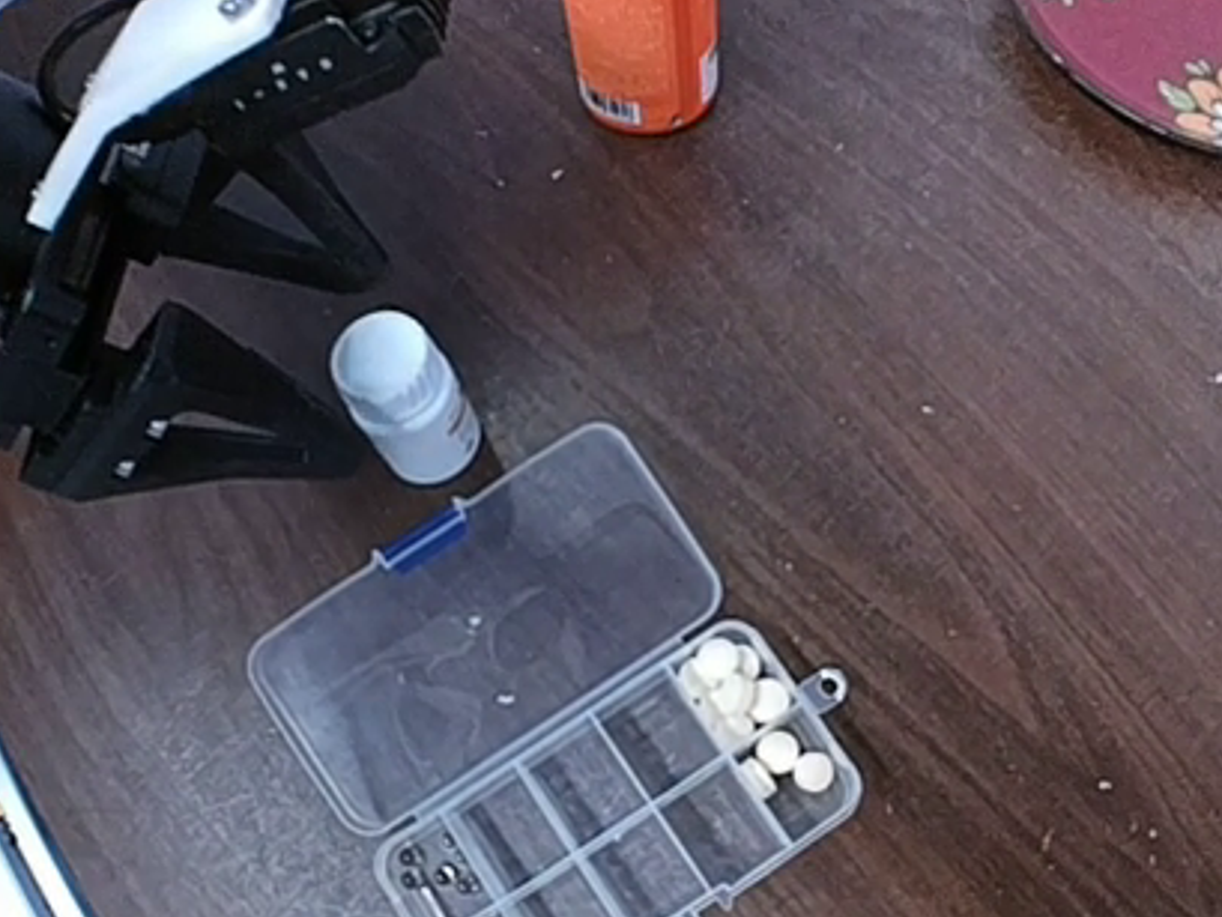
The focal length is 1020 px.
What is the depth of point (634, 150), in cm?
35.3
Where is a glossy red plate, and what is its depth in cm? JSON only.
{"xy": [1157, 10], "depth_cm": 34.3}
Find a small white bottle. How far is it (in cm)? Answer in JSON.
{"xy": [401, 389], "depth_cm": 27.3}
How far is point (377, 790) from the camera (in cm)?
29.7
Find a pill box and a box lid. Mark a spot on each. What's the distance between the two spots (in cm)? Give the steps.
Pill box: pixel (479, 703), depth ≈ 30.1 cm
Box lid: pixel (554, 583), depth ≈ 30.9 cm
Gap in the image plane ≈ 4.2 cm
Depth gap = 30.9 − 30.1 = 0.8 cm
Distance = √(gap in the image plane² + depth gap²) = √(4.2² + 0.8²) = 4.3 cm
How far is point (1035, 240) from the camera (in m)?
0.32
